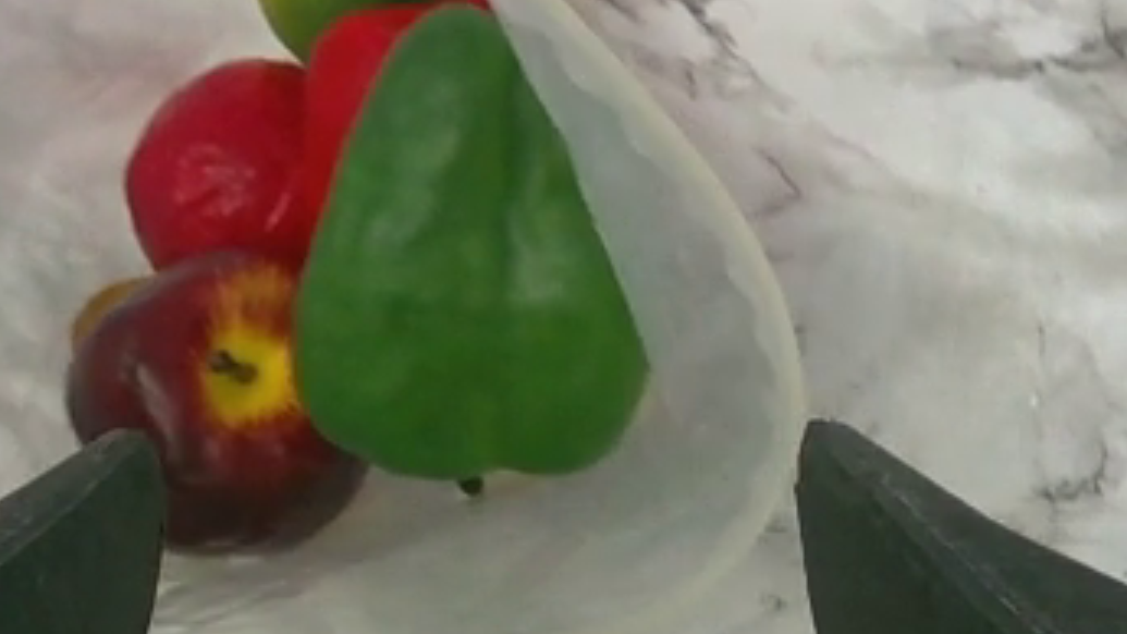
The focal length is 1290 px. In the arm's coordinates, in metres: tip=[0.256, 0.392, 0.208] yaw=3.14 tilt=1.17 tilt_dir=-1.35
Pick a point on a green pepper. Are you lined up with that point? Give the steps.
Green pepper: pixel (465, 325)
Going straight down, the gripper lands at: (872, 536)
Offset right in the image ≈ -0.040 m
Offset up in the image ≈ 0.034 m
Image right, in the arm's axes = (cos(yaw), sin(yaw)) = (cos(3.14), sin(3.14)) = (-1.000, 0.002)
Image up, in the arm's axes = (-sin(yaw), cos(yaw)) = (-0.002, -1.000)
Move = offset right · image right + offset up · image up = -0.040 · (-1.000, 0.002) + 0.034 · (-0.002, -1.000) = (0.040, -0.034) m
New position = tip + move = (0.256, 0.392) + (0.040, -0.034) = (0.296, 0.358) m
Distance to move = √(0.040² + (-0.034)²) = 0.052 m
Lined up (within 0.02 m)? 0.052 ≥ 0.02, so no
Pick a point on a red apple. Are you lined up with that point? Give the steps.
Red apple: pixel (181, 364)
Going straight down, the gripper lands at: (872, 536)
Offset right in the image ≈ -0.121 m
Offset up in the image ≈ 0.037 m
Image right, in the arm's axes = (cos(yaw), sin(yaw)) = (cos(3.14), sin(3.14)) = (-1.000, 0.002)
Image up, in the arm's axes = (-sin(yaw), cos(yaw)) = (-0.002, -1.000)
Move = offset right · image right + offset up · image up = -0.121 · (-1.000, 0.002) + 0.037 · (-0.002, -1.000) = (0.121, -0.037) m
New position = tip + move = (0.256, 0.392) + (0.121, -0.037) = (0.377, 0.355) m
Distance to move = √(0.121² + (-0.037)²) = 0.127 m
Lined up (within 0.02 m)? 0.127 ≥ 0.02, so no
